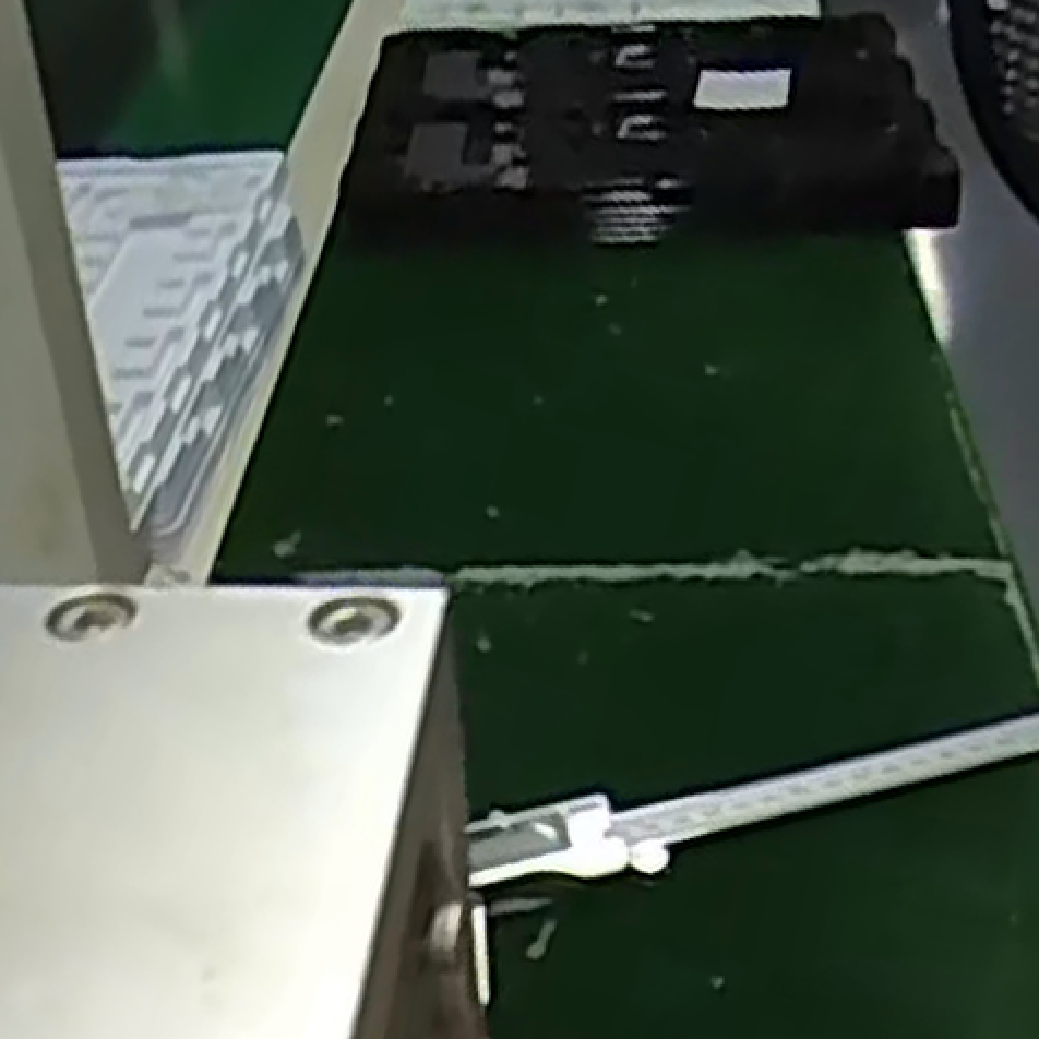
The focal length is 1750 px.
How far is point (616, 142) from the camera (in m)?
0.981
